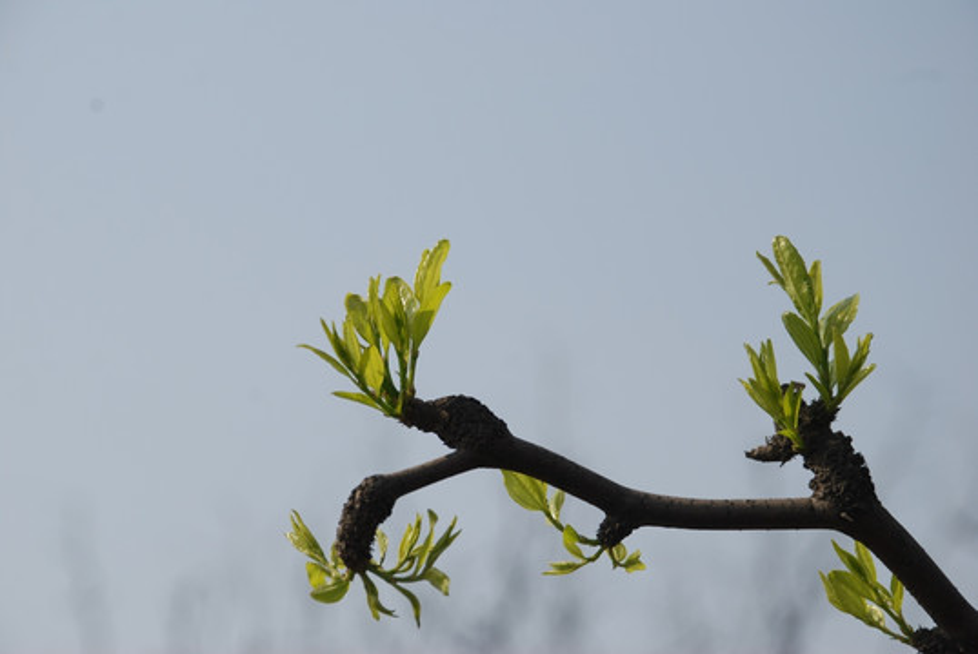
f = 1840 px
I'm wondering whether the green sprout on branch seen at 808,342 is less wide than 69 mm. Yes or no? Yes
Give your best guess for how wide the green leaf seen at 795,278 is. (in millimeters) 10 mm
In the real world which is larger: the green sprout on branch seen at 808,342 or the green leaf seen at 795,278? The green sprout on branch
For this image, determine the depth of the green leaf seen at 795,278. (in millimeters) 712 mm
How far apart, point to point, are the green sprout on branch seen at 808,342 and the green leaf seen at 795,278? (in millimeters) 26 mm
